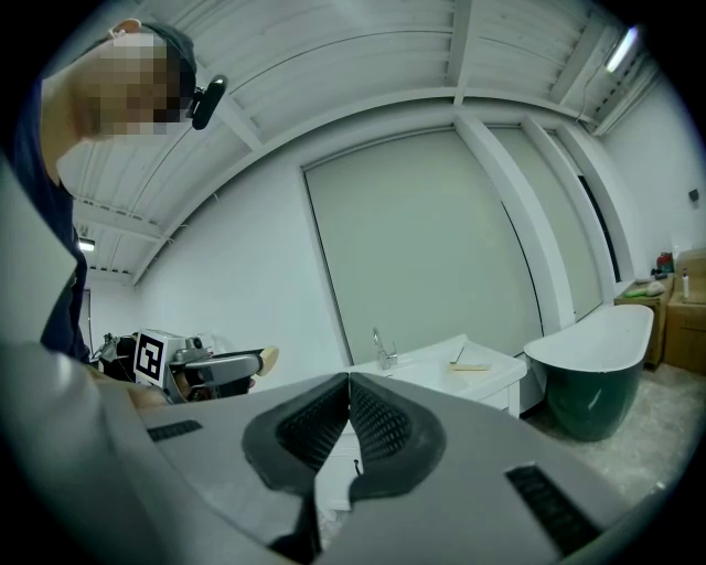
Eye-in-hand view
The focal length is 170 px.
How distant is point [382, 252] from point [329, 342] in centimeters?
69.4 cm
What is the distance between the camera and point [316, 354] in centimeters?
99.5 cm
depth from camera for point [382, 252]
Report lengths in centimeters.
113.8 cm
